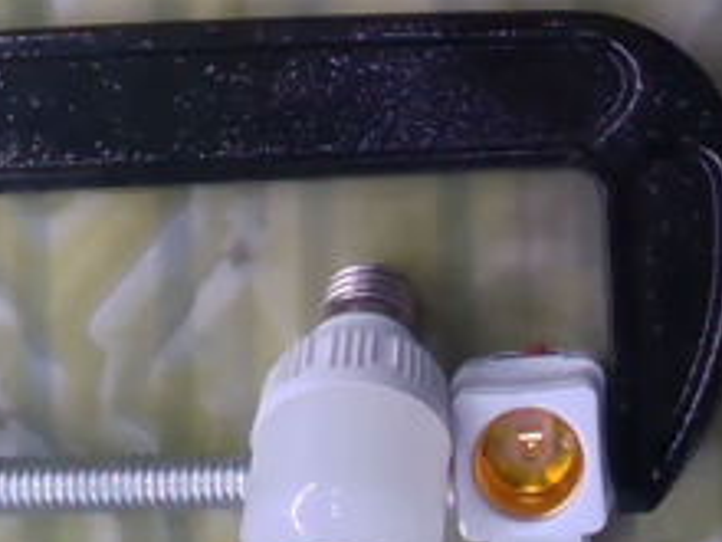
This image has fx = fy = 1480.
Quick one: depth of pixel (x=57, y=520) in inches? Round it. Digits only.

18

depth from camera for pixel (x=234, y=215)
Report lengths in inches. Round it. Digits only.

17

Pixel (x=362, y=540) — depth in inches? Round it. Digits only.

14

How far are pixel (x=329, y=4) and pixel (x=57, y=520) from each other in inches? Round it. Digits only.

7

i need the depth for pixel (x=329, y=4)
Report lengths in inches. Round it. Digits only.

17

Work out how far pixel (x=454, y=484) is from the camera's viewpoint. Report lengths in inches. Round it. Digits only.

15

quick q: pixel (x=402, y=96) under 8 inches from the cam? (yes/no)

No.

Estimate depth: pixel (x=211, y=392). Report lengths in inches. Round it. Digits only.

17

